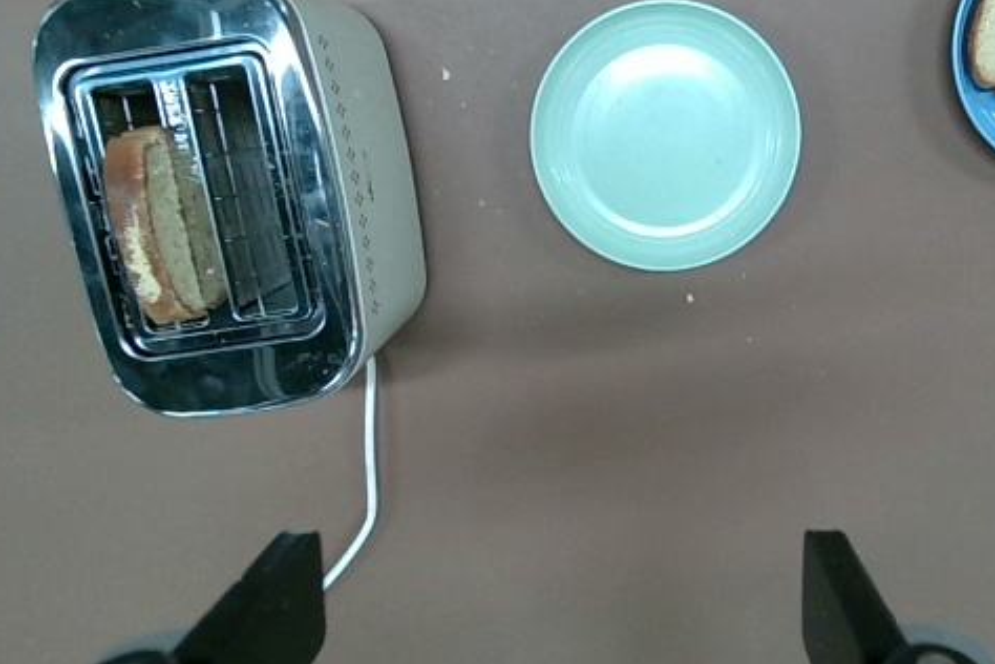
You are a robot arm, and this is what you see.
Query: Quick check: fingertips to the toaster located at (263, 74), along the approach axis, how far? Use millimeters. Use a full sentence.
Result: In the pointing direction, the distance still to close between the jaws and the toaster located at (263, 74) is 283mm.
Query: In the gripper's own frame, what is the left/right and up/down move toward the toaster located at (263, 74)? Use millimeters. Use a full sentence.
Result: The in-plane displacement between the gripper axis and the toaster located at (263, 74) amounts to 181mm to the left and 127mm up.
